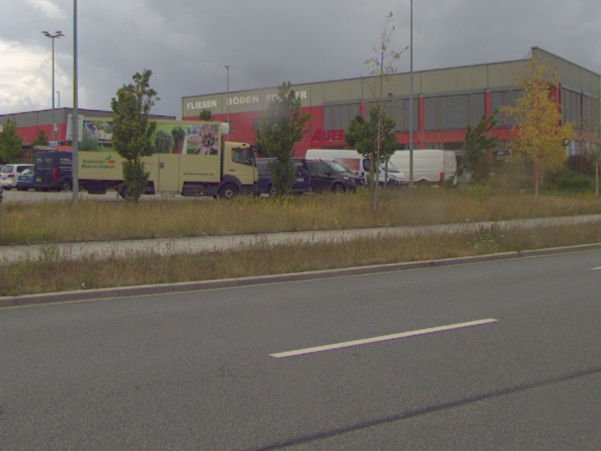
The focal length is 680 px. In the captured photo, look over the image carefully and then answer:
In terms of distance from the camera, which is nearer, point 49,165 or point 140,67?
point 140,67

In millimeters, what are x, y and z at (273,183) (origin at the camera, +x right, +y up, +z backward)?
(-1207, 1768, -29861)

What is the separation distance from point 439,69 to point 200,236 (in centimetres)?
5954

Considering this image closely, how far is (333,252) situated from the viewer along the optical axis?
12.2m

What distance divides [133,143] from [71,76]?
3.13 m

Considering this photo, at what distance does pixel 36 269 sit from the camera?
403 inches

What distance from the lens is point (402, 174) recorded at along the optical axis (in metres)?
38.9

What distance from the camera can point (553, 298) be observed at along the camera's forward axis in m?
8.95

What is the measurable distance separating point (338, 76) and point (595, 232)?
6063 cm

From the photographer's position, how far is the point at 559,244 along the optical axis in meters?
16.7

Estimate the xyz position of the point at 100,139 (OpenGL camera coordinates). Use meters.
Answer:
(-8.38, 3.43, -27.51)

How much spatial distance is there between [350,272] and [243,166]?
62.3 ft

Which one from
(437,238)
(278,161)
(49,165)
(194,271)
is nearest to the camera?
(194,271)

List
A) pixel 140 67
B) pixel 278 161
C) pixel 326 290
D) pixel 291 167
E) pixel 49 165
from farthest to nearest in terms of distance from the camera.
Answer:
pixel 49 165, pixel 291 167, pixel 278 161, pixel 140 67, pixel 326 290

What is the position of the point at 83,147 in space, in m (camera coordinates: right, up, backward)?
(-9.06, 3.08, -27.28)

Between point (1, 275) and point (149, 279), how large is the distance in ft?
6.56

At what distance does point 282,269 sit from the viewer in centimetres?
1078

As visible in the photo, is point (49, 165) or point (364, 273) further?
point (49, 165)

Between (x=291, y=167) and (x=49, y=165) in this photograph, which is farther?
(x=49, y=165)

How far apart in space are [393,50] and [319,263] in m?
13.8

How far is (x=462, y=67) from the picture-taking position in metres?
69.3

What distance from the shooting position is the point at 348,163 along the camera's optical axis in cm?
3924

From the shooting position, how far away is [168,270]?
1004 centimetres
